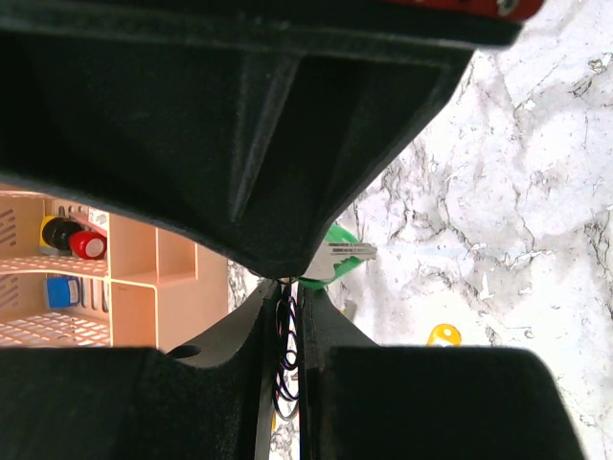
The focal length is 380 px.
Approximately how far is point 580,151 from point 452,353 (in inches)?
10.53

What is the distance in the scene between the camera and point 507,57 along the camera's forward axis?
25.4cm

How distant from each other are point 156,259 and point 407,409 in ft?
1.137

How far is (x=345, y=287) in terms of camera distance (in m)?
0.322

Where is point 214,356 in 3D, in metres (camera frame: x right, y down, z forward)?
(-0.018, 0.023, 0.070)

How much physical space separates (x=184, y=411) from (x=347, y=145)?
53 mm

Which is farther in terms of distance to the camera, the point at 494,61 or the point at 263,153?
the point at 494,61

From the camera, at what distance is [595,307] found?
0.238 meters

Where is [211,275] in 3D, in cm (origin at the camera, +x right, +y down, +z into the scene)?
(-9.6, 3.9, 36.4)

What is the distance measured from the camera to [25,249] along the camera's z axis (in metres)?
0.496

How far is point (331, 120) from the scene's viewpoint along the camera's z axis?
0.221ft

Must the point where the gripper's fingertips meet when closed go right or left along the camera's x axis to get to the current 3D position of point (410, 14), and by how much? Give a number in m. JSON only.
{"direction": "right", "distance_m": 0.018}

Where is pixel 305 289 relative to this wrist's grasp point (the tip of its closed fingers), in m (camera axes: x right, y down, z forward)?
(0.006, -0.001, -0.027)

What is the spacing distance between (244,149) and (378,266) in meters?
0.255

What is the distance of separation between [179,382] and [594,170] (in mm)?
284

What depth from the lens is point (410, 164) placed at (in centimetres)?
29.0

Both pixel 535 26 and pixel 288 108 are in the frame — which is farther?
pixel 535 26

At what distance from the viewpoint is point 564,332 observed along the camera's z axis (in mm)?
247

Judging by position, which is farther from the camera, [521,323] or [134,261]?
[134,261]

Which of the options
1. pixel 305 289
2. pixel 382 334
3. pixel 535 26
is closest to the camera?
pixel 305 289

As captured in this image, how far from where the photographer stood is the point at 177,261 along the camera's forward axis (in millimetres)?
364

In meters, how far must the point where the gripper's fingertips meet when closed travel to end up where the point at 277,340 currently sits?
0.061

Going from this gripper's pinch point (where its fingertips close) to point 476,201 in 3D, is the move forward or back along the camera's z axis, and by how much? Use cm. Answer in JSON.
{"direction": "forward", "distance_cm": 12.0}

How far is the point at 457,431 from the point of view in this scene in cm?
2.9

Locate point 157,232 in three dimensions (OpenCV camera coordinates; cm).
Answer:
(-13.9, -0.2, 34.1)

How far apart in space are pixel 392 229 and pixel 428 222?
0.095 feet

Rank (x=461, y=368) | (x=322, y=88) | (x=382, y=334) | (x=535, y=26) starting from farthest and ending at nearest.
(x=382, y=334) > (x=535, y=26) > (x=322, y=88) > (x=461, y=368)
